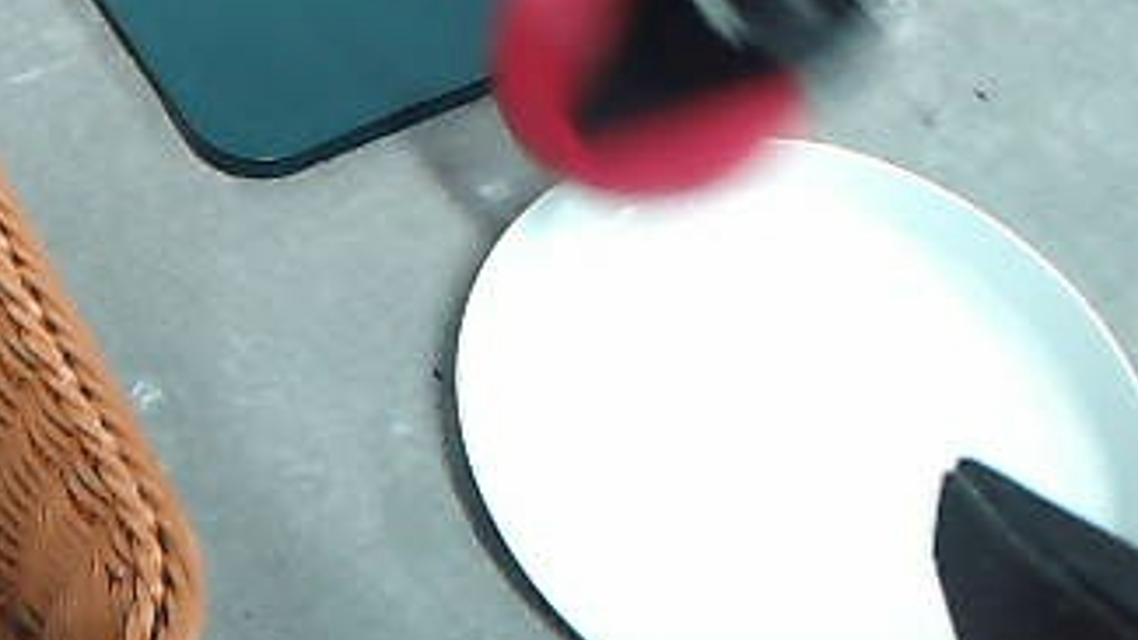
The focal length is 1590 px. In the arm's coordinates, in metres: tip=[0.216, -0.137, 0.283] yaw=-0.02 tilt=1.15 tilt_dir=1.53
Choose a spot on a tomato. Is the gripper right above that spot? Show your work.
Tomato: pixel (551, 43)
Where the gripper would land: below the picture
Error right in the picture ≈ 0.057 m
Error up in the picture ≈ 0.239 m
Picture right, in the arm's axes = (cos(yaw), sin(yaw)) = (cos(-0.02), sin(-0.02)) = (1.000, -0.020)
Picture up, in the arm's axes = (-sin(yaw), cos(yaw)) = (0.020, 1.000)
Move = error right × picture right + error up × picture up = 0.057 × (1.000, -0.020) + 0.239 × (0.020, 1.000) = (0.062, 0.238) m
New position = tip + move = (0.216, -0.137) + (0.062, 0.238) = (0.278, 0.101) m
Length of the move = √(0.062² + 0.238²) = 0.246 m
Lined up (within 0.02 m)? 0.246 ≥ 0.02, so no
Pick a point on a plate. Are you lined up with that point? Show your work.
Plate: pixel (817, 484)
Where the gripper would land: below the picture
Error right in the picture ≈ 0.133 m
Error up in the picture ≈ 0.168 m
Picture right, in the arm's axes = (cos(yaw), sin(yaw)) = (cos(-0.02), sin(-0.02)) = (1.000, -0.020)
Picture up, in the arm's axes = (-sin(yaw), cos(yaw)) = (0.020, 1.000)
Move = error right × picture right + error up × picture up = 0.133 × (1.000, -0.020) + 0.168 × (0.020, 1.000) = (0.136, 0.165) m
New position = tip + move = (0.216, -0.137) + (0.136, 0.165) = (0.352, 0.028) m
Length of the move = √(0.136² + 0.165²) = 0.214 m
Lined up (within 0.02 m)? 0.214 ≥ 0.02, so no
